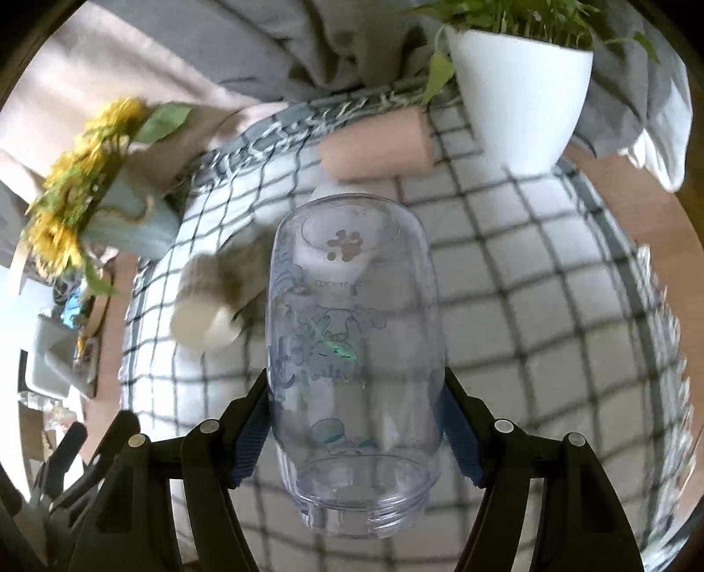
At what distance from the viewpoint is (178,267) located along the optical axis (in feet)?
1.116

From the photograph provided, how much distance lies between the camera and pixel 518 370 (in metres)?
0.165

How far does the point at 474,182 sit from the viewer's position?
0.233 metres

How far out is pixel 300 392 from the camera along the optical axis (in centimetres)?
8.7

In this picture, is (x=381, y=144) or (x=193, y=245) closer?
(x=381, y=144)

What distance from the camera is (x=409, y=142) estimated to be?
20.6 cm

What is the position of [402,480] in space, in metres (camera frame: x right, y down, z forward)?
(0.017, 0.063, 0.078)

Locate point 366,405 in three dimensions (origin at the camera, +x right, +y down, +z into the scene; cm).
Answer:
(0.4, 3.4, 8.3)

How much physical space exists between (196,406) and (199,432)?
0.740 ft

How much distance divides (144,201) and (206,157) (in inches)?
5.48

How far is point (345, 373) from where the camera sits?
0.086 metres

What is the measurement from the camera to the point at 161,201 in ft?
1.093

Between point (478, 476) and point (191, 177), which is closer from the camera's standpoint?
point (478, 476)

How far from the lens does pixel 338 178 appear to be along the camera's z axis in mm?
270

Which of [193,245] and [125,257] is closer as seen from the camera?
[193,245]

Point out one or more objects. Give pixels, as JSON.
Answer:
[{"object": "clear cup", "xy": [356, 365]}]

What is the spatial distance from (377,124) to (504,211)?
0.143m

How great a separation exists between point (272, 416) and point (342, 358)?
0.038m
